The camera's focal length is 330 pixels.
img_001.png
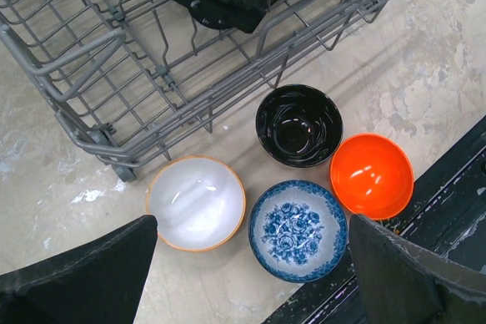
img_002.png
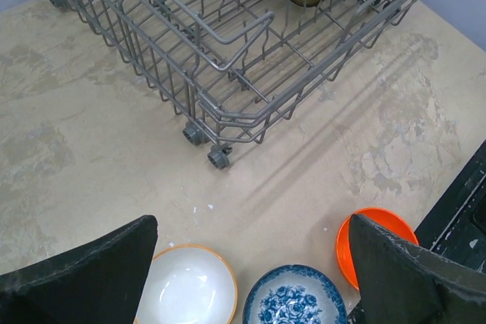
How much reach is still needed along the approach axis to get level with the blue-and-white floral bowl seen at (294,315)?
5.4 cm
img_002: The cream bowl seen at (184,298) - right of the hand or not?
no
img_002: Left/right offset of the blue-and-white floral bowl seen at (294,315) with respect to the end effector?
3.9 cm to the right
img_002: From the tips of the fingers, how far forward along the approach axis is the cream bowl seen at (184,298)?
6.3 cm
